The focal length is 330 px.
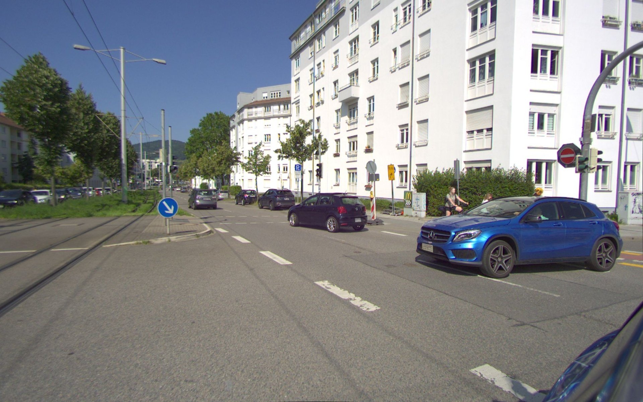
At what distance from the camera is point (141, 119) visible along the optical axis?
27704mm

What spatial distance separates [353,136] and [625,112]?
18193mm

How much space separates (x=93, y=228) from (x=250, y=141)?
5515cm

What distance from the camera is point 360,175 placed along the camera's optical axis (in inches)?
1139

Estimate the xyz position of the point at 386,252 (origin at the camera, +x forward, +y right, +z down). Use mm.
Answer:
(8549, 1797, 1361)

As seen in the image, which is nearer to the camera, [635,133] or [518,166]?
[518,166]

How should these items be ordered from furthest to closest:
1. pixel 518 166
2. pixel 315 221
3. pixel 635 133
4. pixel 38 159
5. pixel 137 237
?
pixel 38 159 > pixel 635 133 > pixel 518 166 > pixel 315 221 > pixel 137 237

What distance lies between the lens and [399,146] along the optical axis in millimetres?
24501

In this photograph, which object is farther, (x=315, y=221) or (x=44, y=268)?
(x=315, y=221)

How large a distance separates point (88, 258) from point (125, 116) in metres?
24.2

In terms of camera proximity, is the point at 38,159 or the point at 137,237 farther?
the point at 38,159

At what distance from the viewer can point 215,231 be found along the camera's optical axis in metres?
12.2

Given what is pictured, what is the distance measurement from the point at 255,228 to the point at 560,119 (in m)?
16.4

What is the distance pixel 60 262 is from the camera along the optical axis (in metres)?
6.49

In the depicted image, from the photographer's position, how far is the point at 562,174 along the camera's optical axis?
56.7 feet

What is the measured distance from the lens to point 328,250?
27.9 ft

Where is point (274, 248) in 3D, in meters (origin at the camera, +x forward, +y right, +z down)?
(8.65, -1.11, 1.29)

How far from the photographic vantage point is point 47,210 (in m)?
19.2

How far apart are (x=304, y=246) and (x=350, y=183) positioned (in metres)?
22.0

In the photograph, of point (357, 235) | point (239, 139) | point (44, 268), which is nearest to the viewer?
point (44, 268)

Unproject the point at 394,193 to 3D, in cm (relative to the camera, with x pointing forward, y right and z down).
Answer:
(2489, 581, -28)

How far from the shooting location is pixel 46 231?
1103cm

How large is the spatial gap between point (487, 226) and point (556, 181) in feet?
48.7
